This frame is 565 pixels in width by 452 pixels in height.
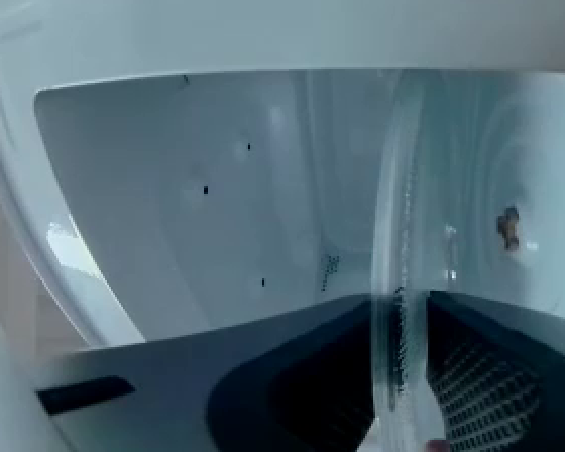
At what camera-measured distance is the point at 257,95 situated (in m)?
0.252

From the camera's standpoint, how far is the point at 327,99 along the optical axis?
0.944 feet

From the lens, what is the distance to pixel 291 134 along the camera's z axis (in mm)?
307

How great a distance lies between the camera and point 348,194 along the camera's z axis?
354mm

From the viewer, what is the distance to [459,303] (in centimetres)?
8.9
